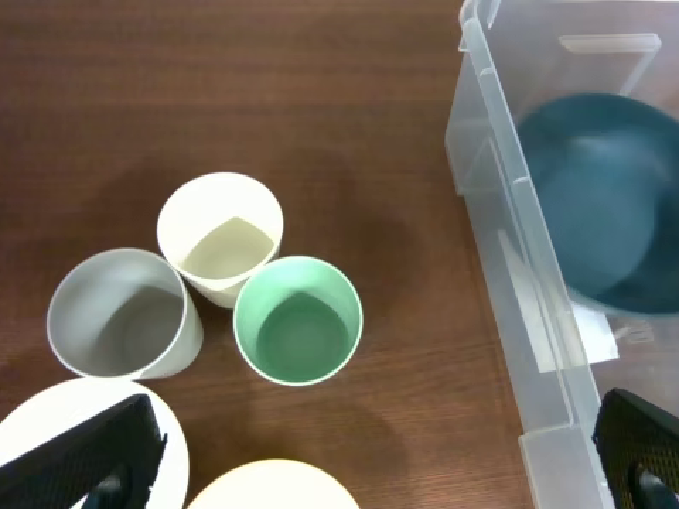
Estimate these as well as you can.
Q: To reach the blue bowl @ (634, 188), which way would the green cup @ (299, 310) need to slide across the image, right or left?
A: right
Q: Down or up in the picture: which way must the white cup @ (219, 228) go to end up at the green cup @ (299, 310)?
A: down
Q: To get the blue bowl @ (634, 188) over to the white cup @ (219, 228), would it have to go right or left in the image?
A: left
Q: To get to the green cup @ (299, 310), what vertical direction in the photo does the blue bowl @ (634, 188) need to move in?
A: down
